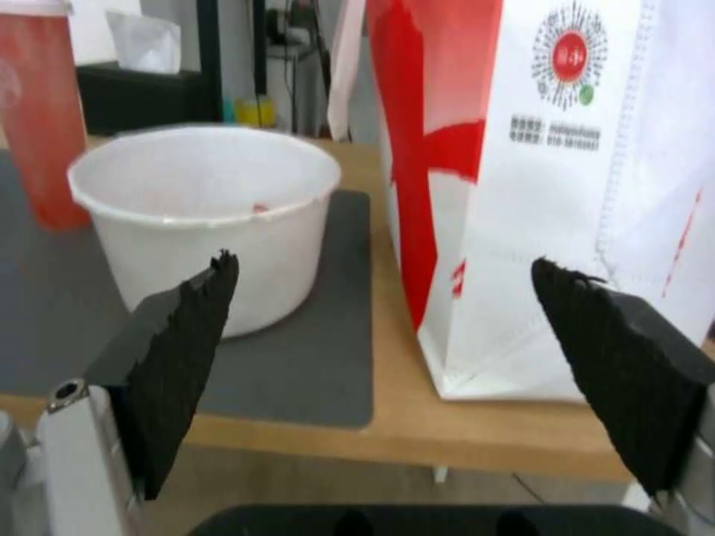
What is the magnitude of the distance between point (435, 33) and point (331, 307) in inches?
8.30

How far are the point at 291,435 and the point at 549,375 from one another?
0.638 ft

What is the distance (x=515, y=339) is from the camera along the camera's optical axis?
0.264 metres

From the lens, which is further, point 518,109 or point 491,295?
point 491,295

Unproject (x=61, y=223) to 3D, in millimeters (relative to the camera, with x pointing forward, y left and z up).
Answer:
(417, 343, 37)

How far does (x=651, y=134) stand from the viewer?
0.721 feet

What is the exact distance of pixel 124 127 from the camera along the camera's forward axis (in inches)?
27.05

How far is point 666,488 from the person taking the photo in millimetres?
78

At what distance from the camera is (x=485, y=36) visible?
0.709 feet

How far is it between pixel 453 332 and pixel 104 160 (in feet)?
1.134

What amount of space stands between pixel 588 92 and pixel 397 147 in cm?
13.6

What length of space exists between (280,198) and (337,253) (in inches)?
3.34

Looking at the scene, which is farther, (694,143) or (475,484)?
(475,484)

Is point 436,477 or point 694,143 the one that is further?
point 436,477

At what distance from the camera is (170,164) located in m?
0.411

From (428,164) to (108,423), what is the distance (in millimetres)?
234

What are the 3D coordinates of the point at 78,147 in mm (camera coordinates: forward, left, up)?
(409, 317, 102)

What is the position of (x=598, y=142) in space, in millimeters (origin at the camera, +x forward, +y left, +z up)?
(224, -151, 58)

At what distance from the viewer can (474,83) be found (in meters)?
0.225

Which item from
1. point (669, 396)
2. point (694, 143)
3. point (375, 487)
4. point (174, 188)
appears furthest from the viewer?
point (375, 487)

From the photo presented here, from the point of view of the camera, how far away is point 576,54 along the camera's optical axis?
21.1 cm

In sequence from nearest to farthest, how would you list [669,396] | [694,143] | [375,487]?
[669,396] < [694,143] < [375,487]

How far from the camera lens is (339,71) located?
29.6cm
